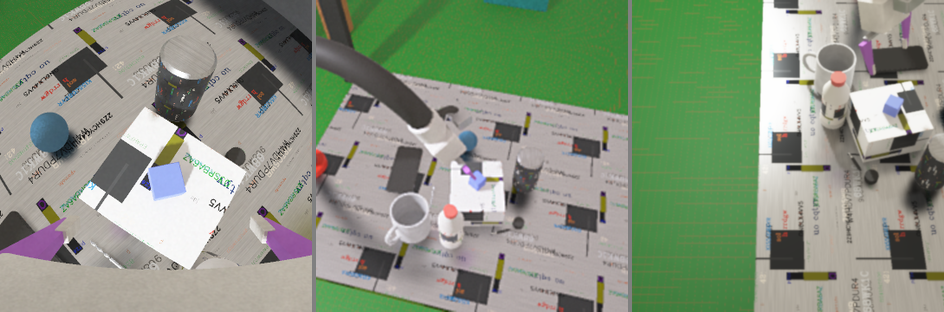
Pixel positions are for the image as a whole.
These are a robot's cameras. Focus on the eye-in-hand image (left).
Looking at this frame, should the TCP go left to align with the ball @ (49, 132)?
Yes.
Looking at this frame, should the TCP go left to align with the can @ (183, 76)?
No.
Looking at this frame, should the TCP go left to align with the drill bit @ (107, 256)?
Yes.
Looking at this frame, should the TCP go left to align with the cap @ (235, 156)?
No.
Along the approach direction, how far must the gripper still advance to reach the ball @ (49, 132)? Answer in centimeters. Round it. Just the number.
16
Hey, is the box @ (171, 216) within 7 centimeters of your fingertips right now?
No.
